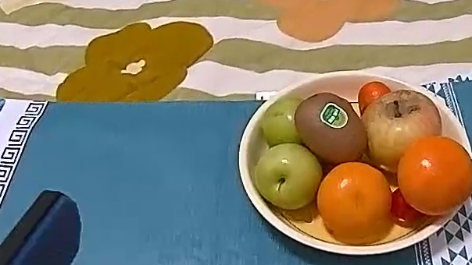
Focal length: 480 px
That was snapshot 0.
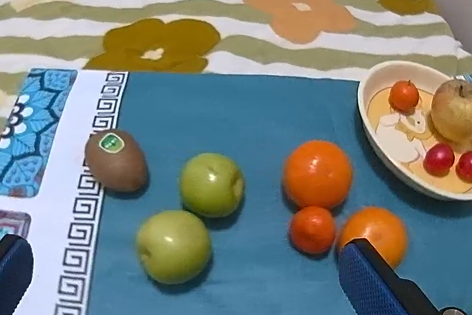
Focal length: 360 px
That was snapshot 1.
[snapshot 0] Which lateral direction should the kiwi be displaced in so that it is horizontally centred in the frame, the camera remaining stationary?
Left.
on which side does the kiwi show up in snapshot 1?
Left.
